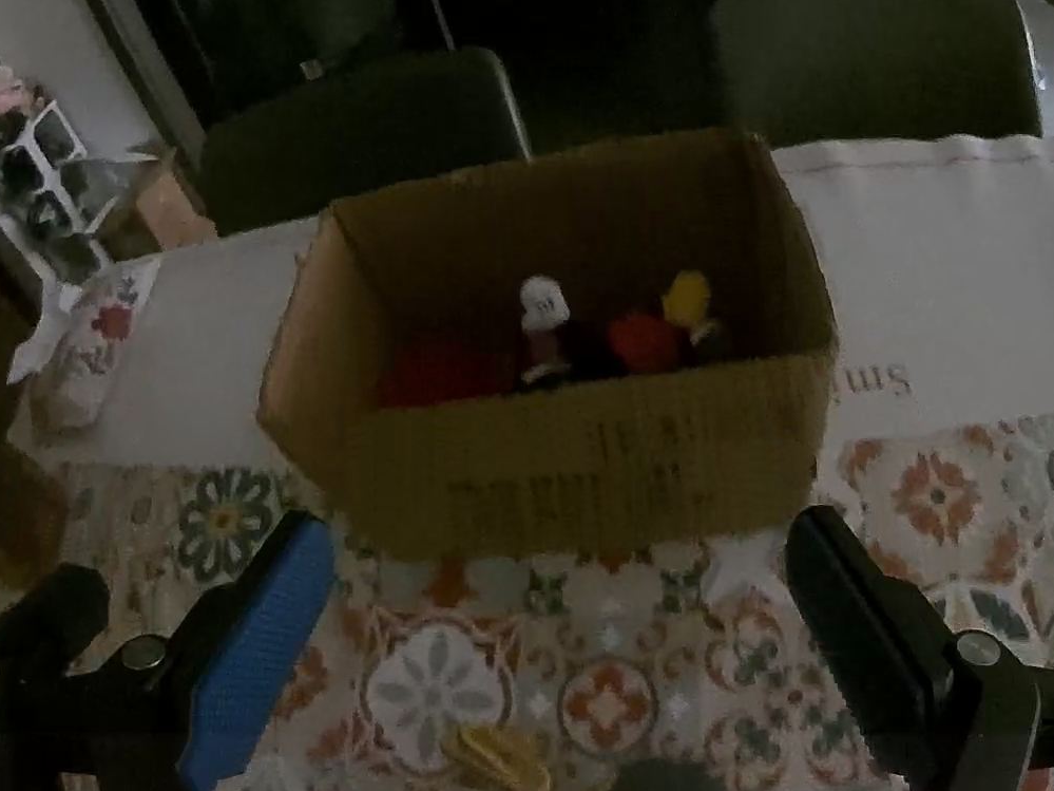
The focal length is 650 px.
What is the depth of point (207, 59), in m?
1.451
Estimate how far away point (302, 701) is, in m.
0.313
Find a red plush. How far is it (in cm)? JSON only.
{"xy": [649, 346], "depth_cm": 31.9}
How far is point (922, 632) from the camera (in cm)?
7.3
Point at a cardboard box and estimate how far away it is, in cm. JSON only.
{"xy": [613, 466], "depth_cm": 26.5}
